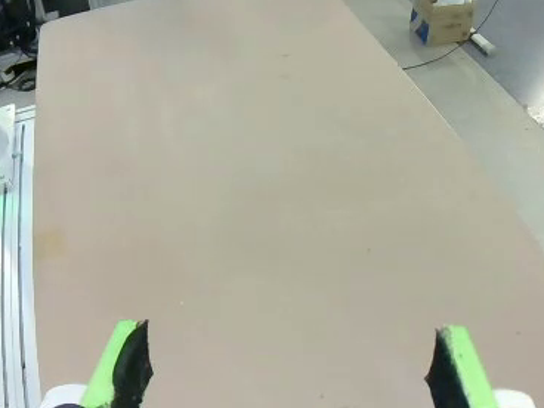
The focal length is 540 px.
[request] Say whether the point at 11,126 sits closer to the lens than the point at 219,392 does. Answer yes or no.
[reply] no
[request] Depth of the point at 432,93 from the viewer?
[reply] 221.5 centimetres.
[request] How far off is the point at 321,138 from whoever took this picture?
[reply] Its depth is about 73.8 centimetres.
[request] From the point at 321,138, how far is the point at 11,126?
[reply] Straight line: 64.7 centimetres.
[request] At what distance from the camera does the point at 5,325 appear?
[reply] 70.6 centimetres, roughly.
